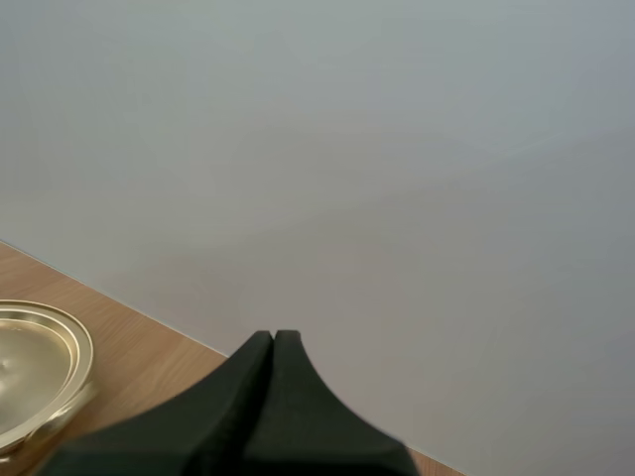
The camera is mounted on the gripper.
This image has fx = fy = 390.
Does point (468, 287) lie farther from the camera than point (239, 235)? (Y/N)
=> N
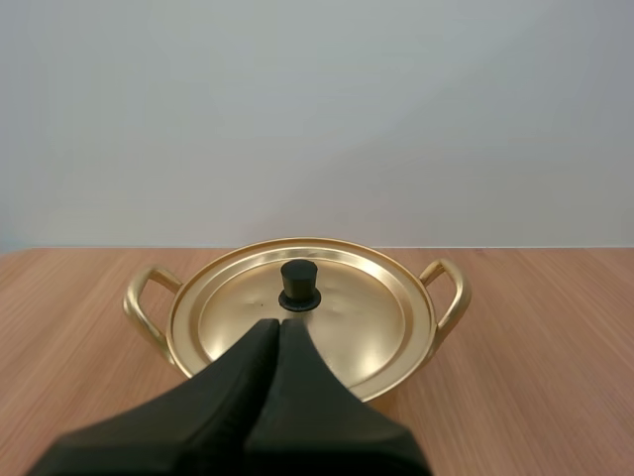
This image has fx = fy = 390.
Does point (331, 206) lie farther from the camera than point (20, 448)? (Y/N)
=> Y
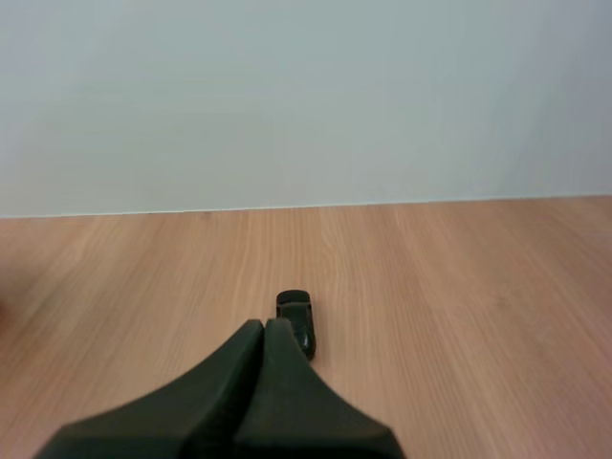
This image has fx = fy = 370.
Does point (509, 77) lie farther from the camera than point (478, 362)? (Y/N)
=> Y
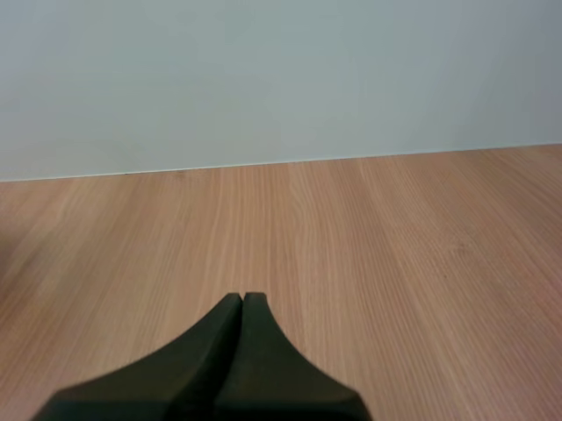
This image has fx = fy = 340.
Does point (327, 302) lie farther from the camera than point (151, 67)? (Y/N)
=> N
